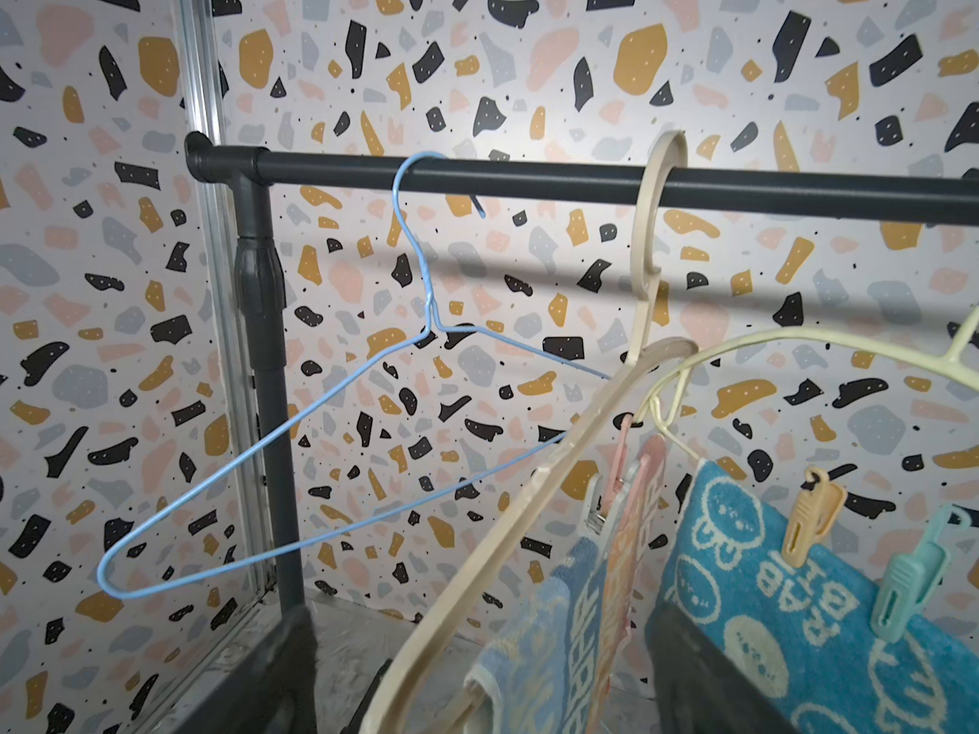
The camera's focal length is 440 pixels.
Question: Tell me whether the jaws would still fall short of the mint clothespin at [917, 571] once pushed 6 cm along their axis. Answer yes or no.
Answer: yes

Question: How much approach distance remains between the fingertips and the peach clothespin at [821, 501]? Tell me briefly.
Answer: Still 14.8 cm.

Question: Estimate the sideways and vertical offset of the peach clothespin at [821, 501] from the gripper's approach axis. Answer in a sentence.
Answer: Move 20.5 cm right and 9.5 cm down.

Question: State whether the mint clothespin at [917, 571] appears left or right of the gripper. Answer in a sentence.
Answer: The answer is right.

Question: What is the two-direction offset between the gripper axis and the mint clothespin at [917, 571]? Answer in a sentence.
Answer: It's 22.7 cm right and 10.1 cm down in the gripper's frame.

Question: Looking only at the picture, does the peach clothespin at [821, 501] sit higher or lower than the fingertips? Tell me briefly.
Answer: In the picture, the peach clothespin at [821, 501] appears higher than the fingertips.

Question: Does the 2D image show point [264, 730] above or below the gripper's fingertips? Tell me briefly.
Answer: In the 2D image, point [264, 730] is below the gripper's fingertips.

